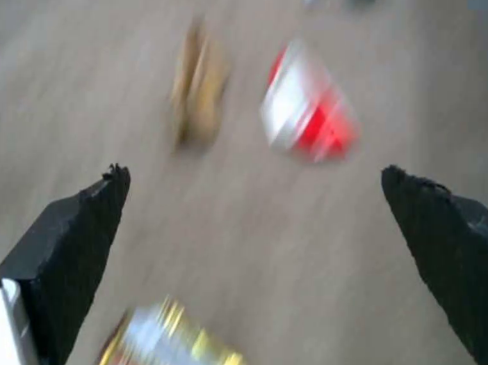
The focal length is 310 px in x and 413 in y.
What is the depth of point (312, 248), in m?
0.371
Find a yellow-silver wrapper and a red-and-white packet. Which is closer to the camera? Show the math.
Yellow-silver wrapper: pixel (174, 351), depth ≈ 31.9 cm
Red-and-white packet: pixel (305, 108), depth ≈ 43.7 cm
Depths: 31.9 < 43.7
Closer: yellow-silver wrapper
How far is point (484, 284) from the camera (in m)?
0.080
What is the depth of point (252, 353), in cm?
31.9
